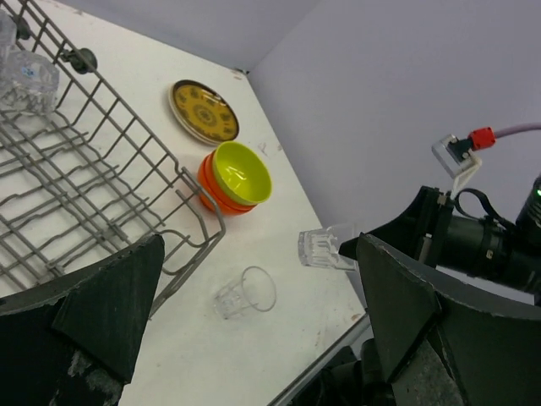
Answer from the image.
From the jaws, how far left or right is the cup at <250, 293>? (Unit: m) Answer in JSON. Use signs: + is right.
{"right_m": -0.031}

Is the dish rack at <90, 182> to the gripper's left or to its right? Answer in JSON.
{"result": "left"}

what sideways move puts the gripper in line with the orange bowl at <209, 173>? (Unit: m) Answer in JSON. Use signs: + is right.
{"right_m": -0.089}

